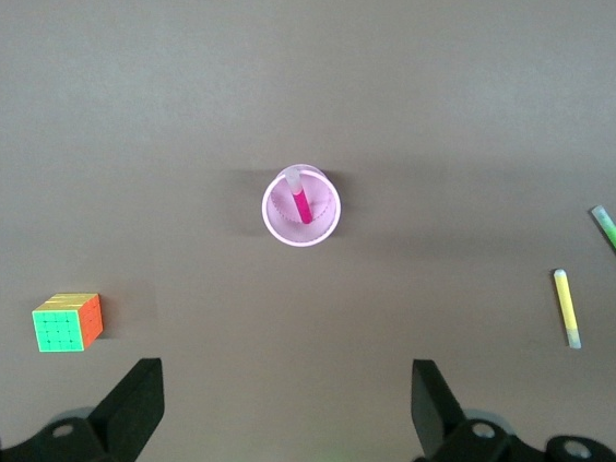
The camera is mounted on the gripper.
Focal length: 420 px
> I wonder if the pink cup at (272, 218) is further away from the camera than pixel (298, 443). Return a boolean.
false
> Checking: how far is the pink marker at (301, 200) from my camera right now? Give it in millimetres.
519
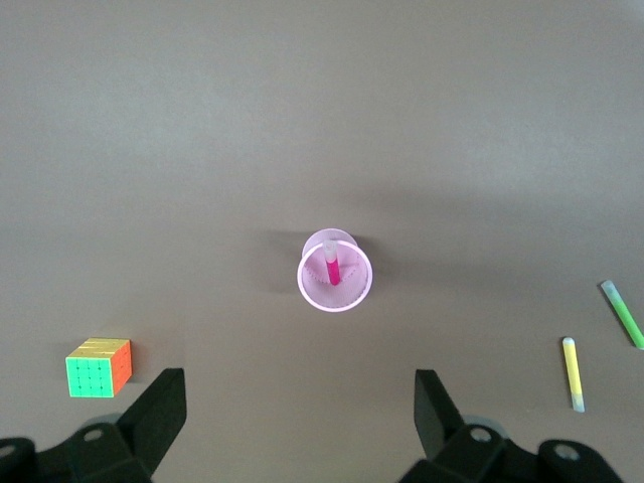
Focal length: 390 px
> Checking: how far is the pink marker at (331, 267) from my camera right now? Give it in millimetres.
499
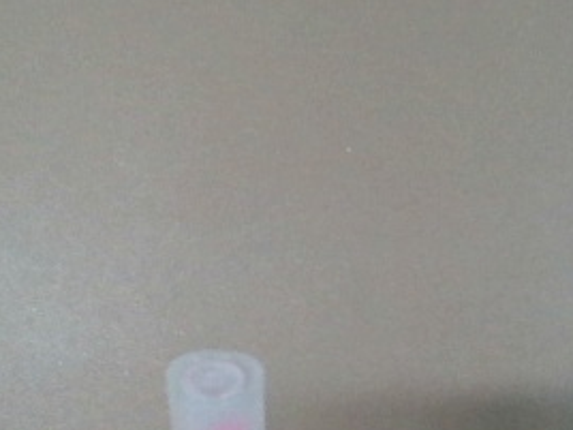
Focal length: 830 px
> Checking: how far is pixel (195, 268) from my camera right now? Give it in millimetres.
300
